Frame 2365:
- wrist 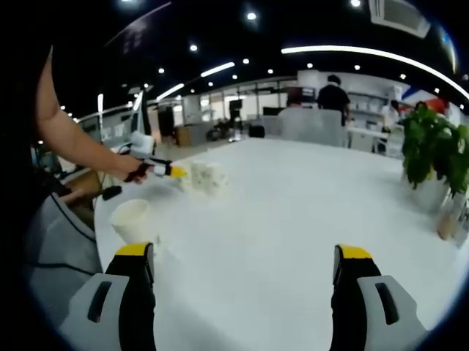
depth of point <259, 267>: 20.3 centimetres.
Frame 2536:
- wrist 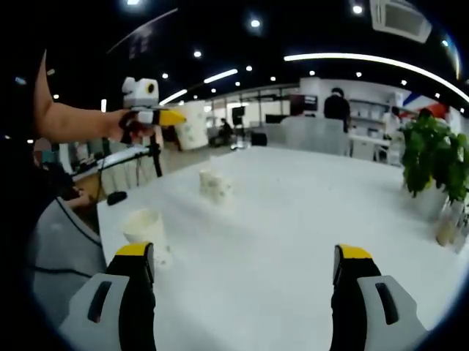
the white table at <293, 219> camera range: 34.2 centimetres.
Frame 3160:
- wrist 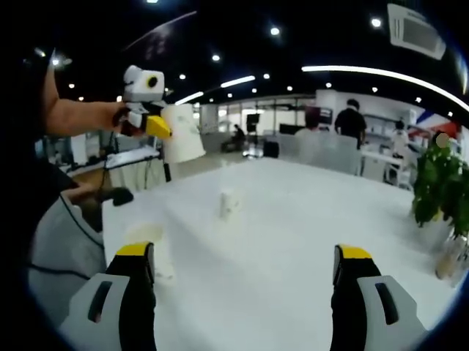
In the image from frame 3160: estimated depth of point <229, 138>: 583.7 centimetres.
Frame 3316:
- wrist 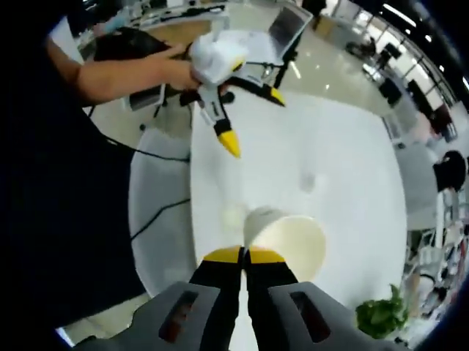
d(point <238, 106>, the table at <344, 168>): 48.7 centimetres.
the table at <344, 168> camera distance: 53.4 centimetres.
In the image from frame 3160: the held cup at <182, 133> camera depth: 19.9 centimetres.
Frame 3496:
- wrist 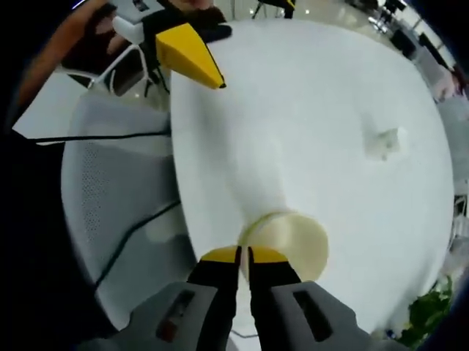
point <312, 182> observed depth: 22.1 centimetres.
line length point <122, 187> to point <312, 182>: 28.0 centimetres.
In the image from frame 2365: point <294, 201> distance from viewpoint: 36.4 centimetres.
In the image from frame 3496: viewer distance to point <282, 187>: 22.2 centimetres.
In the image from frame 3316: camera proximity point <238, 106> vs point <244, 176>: Point <244, 176>.
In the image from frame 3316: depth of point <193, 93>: 21.5 centimetres.
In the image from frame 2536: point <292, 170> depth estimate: 68.2 centimetres.
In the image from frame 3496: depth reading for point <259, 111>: 23.3 centimetres.
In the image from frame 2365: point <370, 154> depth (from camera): 72.6 centimetres.
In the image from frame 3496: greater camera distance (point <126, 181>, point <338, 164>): Point <338, 164>.
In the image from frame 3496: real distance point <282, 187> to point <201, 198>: 12.1 centimetres.
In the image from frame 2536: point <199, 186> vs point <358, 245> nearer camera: Point <358, 245>.
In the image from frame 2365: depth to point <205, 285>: 17.6 centimetres.
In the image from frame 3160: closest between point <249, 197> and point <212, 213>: Point <212, 213>.
